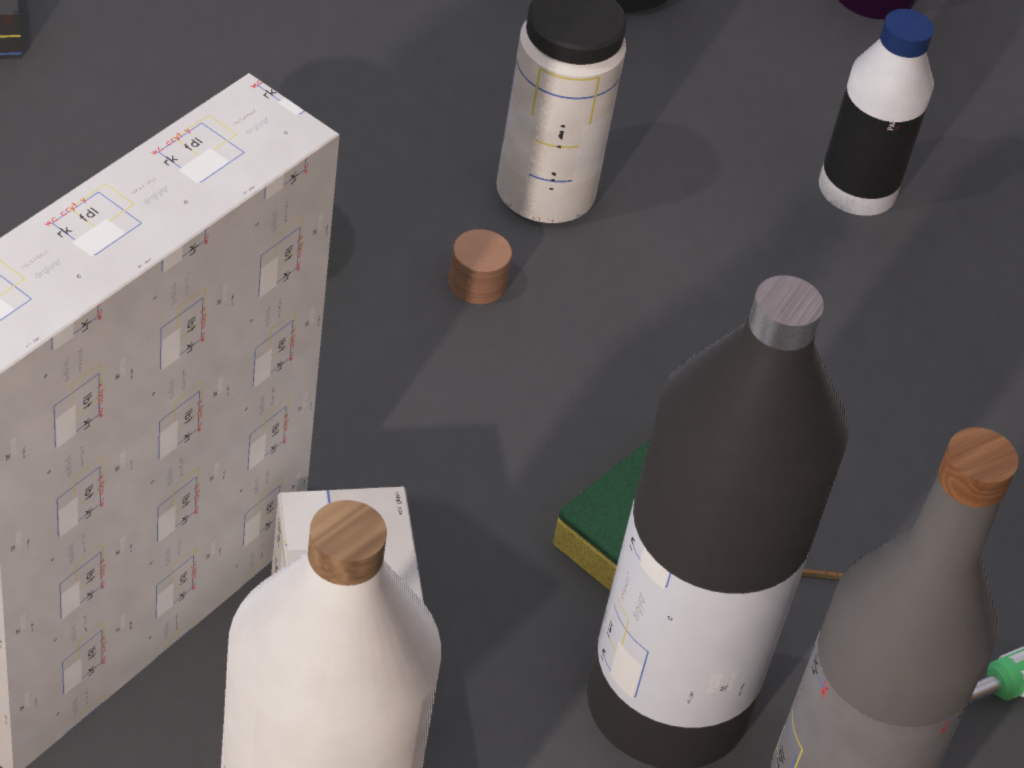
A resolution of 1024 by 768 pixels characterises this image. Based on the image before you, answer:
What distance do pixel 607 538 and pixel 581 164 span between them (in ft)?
0.878

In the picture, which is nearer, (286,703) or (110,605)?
(286,703)

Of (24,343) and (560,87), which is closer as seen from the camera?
(24,343)

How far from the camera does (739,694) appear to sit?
1.213 meters

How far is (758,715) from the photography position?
4.204 ft

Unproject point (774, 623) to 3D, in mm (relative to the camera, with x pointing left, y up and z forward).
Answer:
(-128, -117, 1177)

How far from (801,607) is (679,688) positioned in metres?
0.157

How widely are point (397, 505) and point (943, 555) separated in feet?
1.056

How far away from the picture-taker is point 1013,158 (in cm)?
159.8

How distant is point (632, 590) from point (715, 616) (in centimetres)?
4.7

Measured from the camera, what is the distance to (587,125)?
1440 millimetres

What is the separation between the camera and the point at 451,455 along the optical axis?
1.373 meters

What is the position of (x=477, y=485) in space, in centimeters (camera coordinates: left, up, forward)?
(1.9, -5.7, 136.1)

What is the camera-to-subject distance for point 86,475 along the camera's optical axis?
1087 mm

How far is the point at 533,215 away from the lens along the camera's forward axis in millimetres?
1494

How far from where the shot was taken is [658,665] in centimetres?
119.1

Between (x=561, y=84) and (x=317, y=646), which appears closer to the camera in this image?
(x=317, y=646)
